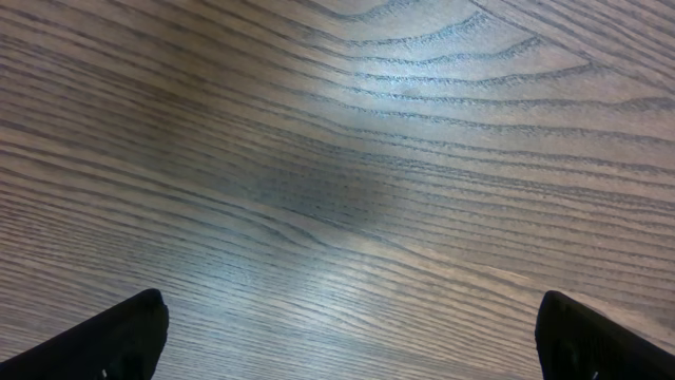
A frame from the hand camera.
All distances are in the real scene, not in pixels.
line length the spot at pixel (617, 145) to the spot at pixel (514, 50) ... 3.2 inches
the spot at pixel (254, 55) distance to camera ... 6.1 inches
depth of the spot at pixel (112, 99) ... 6.1 inches
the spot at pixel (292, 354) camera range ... 8.4 inches
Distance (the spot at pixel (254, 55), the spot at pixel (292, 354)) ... 6.8 inches
